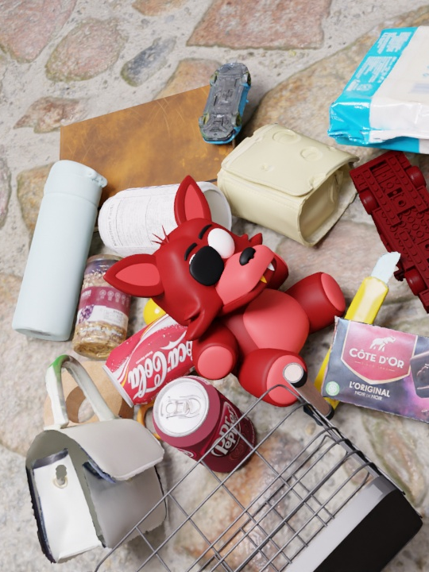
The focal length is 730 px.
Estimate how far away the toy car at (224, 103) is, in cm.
84.4
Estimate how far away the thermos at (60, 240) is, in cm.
84.0
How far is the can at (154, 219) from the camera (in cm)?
78.7
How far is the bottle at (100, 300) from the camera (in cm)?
80.2
